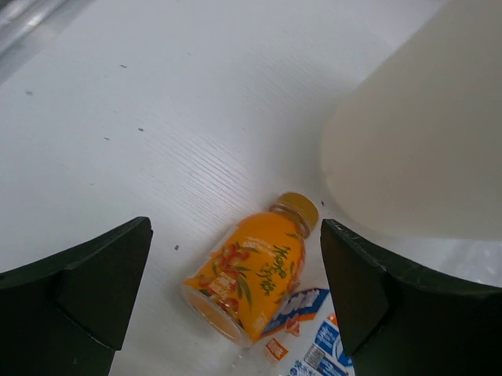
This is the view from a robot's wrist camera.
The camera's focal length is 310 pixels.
* **the orange juice bottle located at <252, 270> offset from gripper (L/R):** 10 millimeters right.
